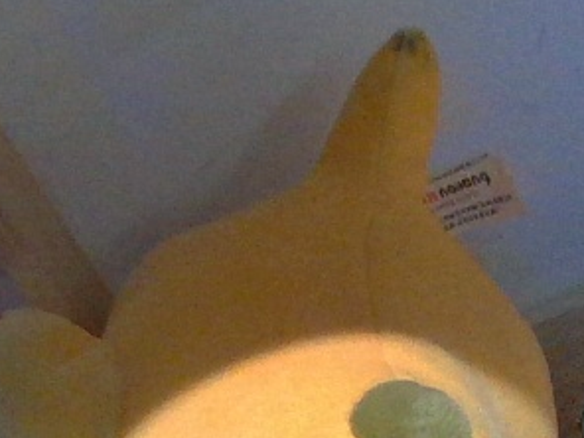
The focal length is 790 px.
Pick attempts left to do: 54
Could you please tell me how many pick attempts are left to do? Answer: 54 pick attempts
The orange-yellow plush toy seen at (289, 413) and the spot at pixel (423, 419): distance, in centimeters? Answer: About 2.2 cm.
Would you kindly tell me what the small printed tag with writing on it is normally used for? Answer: It is normally used to show brand or product information.
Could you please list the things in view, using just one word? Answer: Plush
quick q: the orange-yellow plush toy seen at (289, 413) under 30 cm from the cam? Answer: Yes.
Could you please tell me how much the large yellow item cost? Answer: Sorry, I can't tell its price from the photo.
